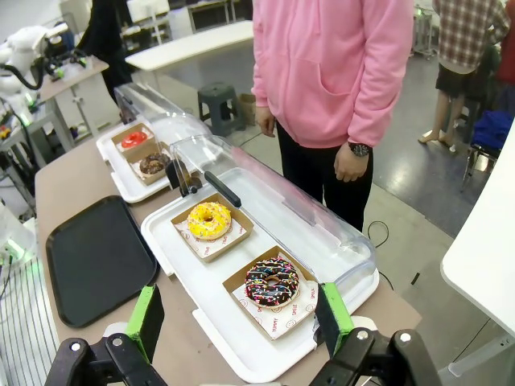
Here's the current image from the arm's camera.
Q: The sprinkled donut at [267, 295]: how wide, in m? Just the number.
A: 0.094
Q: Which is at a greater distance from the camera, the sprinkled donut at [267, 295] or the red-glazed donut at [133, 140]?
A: red-glazed donut
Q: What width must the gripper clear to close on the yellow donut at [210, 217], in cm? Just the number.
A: 9.1
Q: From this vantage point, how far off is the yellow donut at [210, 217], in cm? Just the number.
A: 62.9
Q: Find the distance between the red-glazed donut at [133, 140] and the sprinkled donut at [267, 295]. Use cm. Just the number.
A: 74.2
